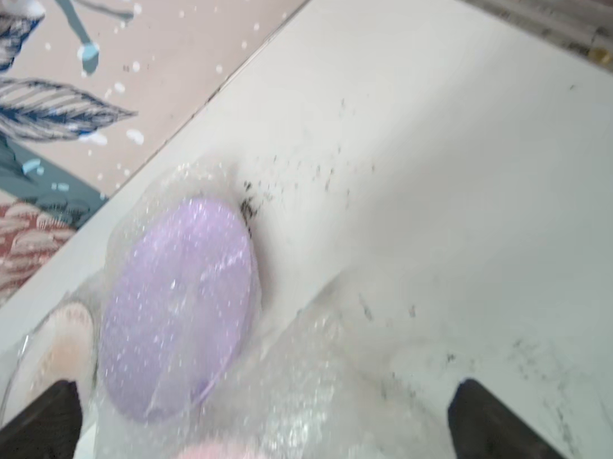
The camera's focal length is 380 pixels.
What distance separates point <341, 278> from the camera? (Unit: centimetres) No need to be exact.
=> 31
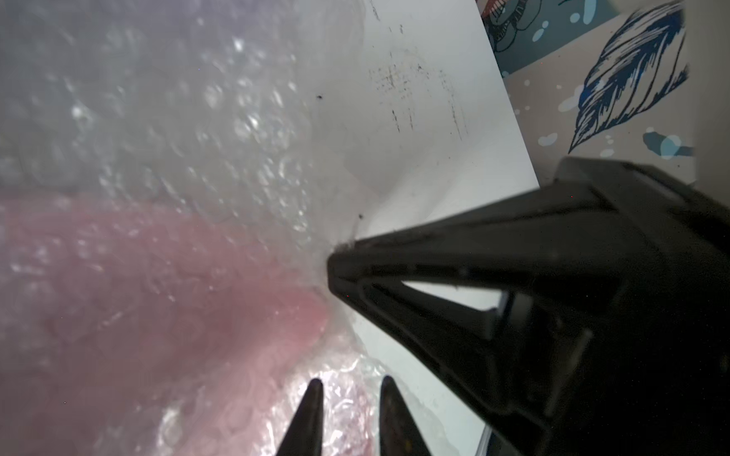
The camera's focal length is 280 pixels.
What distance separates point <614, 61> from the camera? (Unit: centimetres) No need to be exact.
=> 37
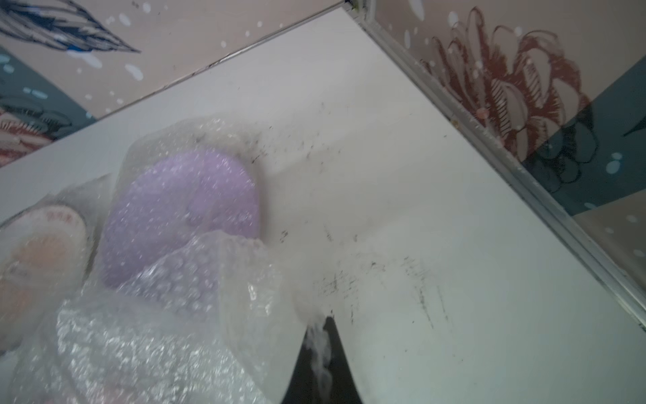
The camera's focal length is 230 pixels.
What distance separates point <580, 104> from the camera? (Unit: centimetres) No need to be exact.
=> 23
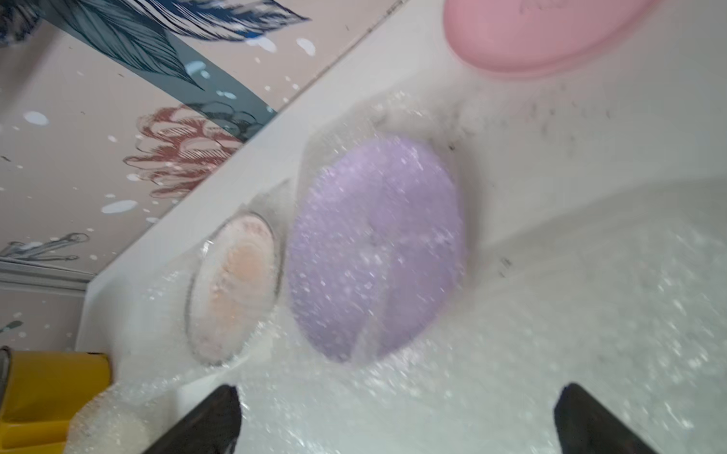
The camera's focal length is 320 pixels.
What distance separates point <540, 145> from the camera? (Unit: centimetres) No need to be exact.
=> 25
